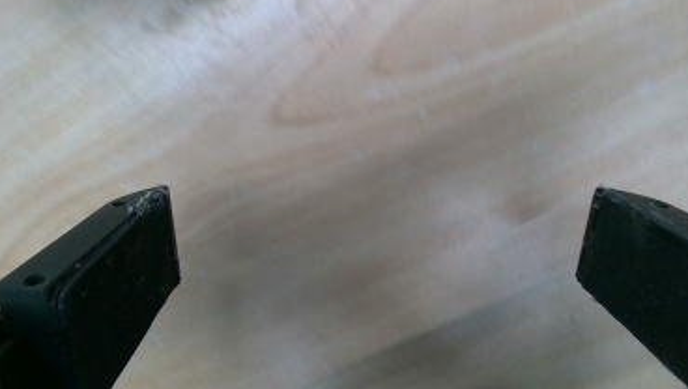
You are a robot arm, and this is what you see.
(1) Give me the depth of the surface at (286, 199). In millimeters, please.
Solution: 114 millimeters
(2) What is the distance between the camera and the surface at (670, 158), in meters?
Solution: 0.108 meters
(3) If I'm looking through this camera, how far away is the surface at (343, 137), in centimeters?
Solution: 10.9 centimeters
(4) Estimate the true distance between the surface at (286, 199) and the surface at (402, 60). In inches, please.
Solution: 1.9 inches
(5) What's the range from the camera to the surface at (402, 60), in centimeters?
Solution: 10.4 centimeters
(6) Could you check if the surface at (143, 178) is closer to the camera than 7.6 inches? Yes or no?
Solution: yes
